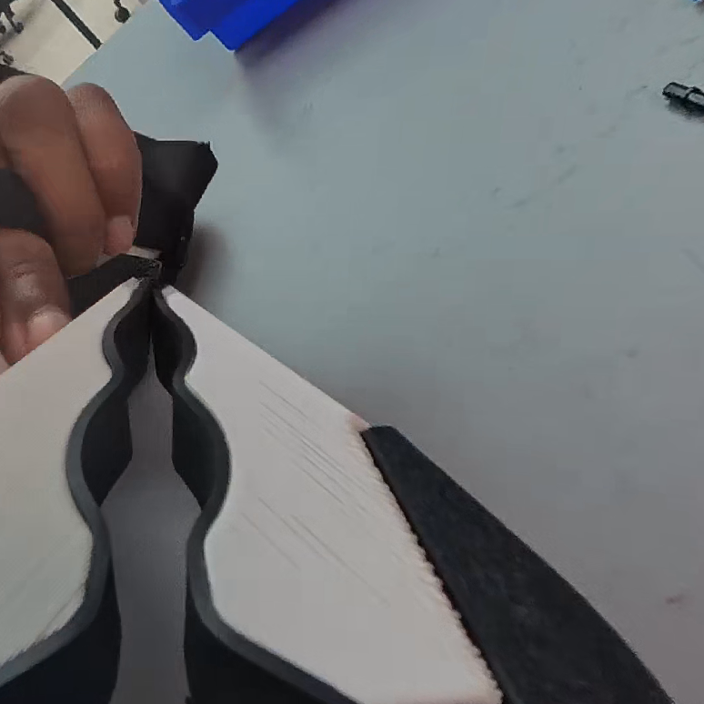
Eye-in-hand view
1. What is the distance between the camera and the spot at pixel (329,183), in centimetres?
~32.2 centimetres
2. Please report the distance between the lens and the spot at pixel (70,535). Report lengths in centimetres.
~7.4 centimetres
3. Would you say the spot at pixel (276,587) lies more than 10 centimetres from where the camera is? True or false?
False
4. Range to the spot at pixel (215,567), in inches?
~3.0 inches
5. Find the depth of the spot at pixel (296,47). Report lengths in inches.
~16.6 inches
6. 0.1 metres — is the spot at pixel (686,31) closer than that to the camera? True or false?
False
